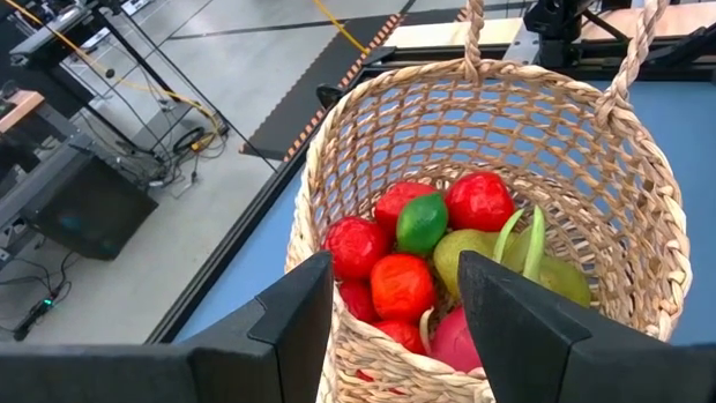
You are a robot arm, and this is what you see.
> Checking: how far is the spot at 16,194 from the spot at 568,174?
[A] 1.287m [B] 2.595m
B
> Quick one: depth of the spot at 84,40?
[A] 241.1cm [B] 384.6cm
A
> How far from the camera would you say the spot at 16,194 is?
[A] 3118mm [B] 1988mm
B
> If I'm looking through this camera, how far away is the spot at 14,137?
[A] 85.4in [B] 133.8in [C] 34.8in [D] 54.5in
A
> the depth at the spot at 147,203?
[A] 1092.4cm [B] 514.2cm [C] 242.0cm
C
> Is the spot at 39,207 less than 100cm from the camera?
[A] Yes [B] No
B
